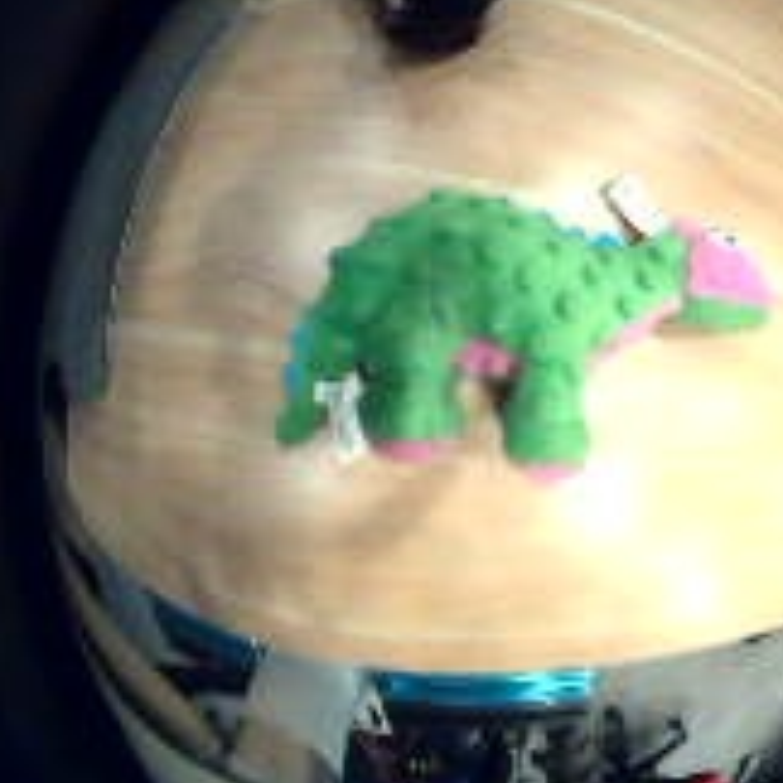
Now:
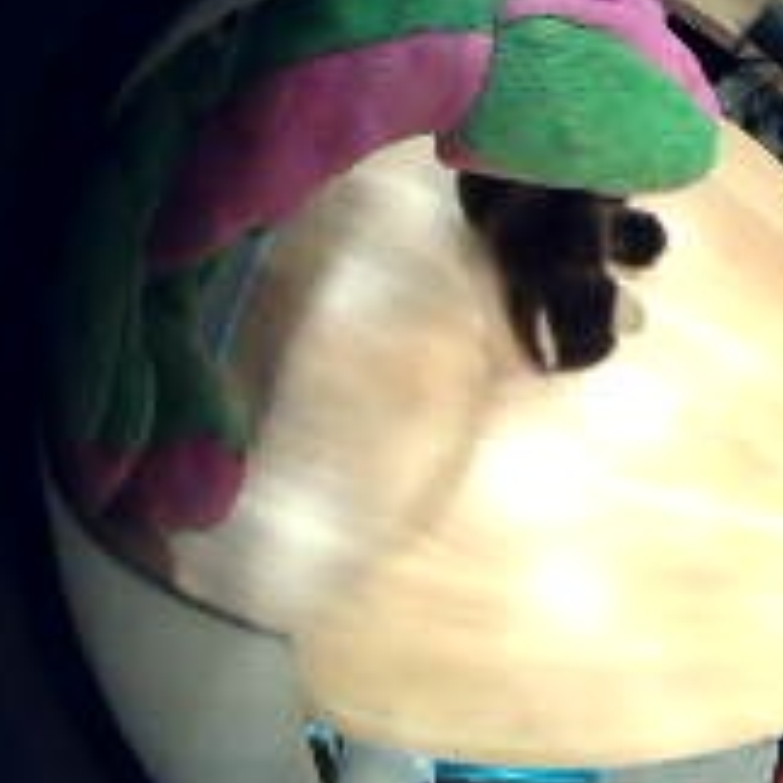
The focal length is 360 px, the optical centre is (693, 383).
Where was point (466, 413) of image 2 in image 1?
[322, 130]
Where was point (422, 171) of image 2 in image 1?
out of view
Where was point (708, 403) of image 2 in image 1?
[648, 96]
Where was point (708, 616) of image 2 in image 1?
[691, 416]
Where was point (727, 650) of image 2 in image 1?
[730, 478]
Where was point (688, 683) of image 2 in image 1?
[677, 534]
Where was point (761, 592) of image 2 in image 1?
[770, 386]
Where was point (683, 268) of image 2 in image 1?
out of view
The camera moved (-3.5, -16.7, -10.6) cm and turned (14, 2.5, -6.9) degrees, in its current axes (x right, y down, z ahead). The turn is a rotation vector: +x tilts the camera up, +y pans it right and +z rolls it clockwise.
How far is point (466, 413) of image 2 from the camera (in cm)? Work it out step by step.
Match in image 1: (322, 130)
Lens distortion: too large to triangulate
Depth by eye ≈ 24.7 cm
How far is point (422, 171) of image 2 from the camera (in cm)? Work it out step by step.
Match in image 1: out of view, so can't triangulate
Depth by eye ≈ 22.3 cm
